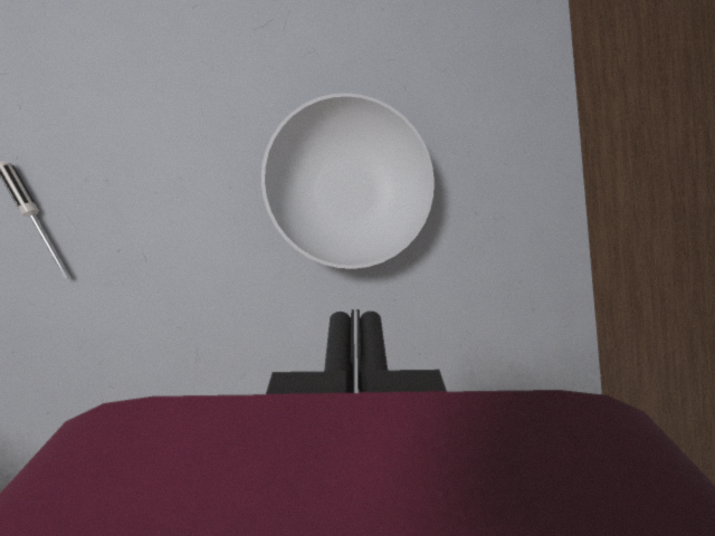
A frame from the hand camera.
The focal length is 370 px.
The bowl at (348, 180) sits 15.0in from the camera.
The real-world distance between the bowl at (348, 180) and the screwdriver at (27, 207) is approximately 11.3in.
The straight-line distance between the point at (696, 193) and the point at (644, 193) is 7.9in.
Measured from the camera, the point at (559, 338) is 16.8in away.
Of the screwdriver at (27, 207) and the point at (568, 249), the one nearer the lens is the screwdriver at (27, 207).
